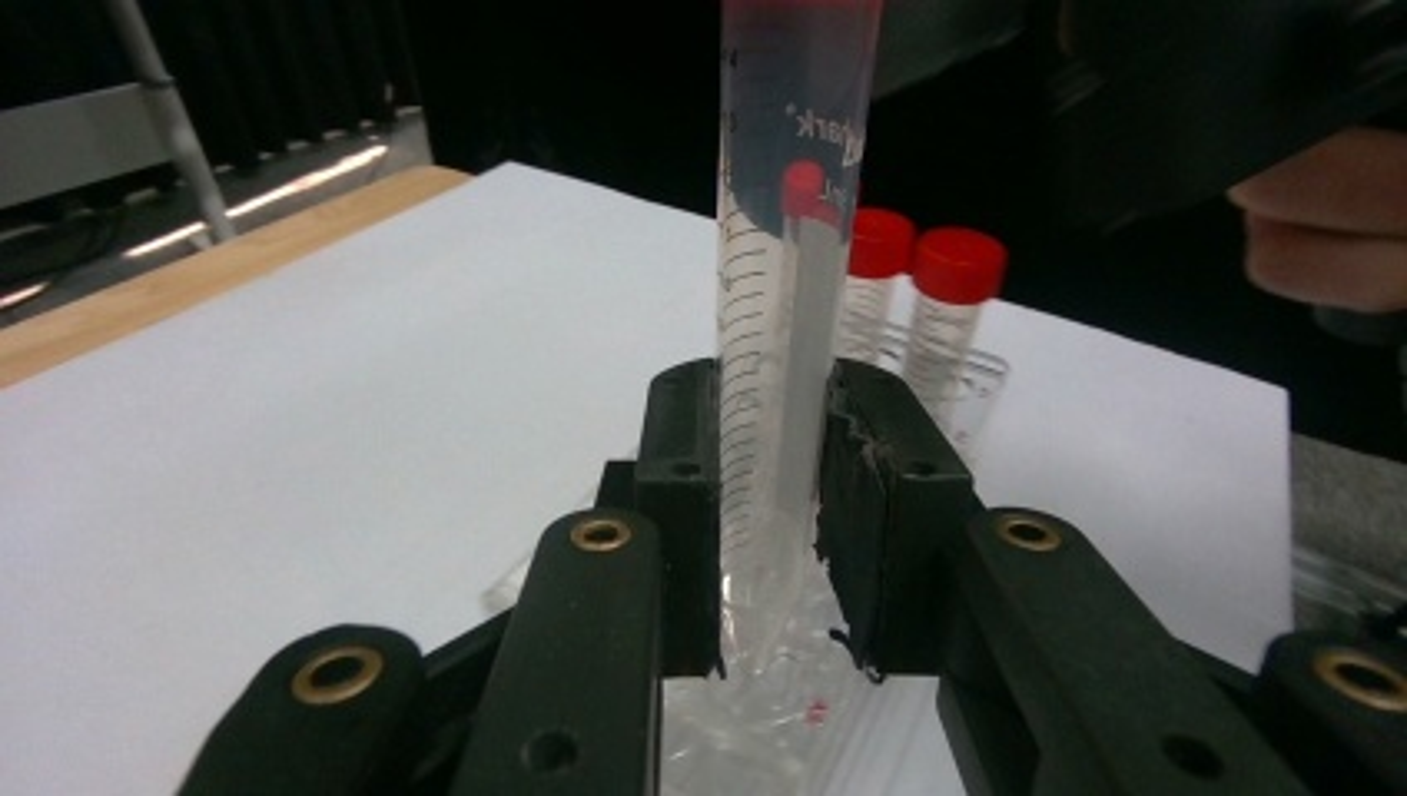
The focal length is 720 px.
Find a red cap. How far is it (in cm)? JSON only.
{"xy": [960, 257], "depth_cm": 17.3}
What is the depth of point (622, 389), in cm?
33.3
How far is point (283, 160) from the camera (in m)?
2.06
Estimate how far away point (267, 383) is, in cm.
33.0
